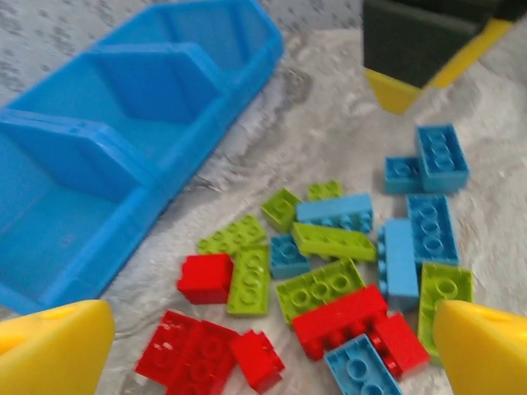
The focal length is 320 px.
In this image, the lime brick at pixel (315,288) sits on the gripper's right.
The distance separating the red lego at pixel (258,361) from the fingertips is 13.8 cm.
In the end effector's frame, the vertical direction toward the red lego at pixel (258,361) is down.
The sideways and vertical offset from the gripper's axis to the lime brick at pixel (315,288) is 3.4 cm to the right and 9.7 cm down.
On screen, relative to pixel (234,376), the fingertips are higher.
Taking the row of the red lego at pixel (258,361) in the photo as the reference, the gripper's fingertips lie above it.
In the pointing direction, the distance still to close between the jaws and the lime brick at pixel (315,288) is 12.4 cm.
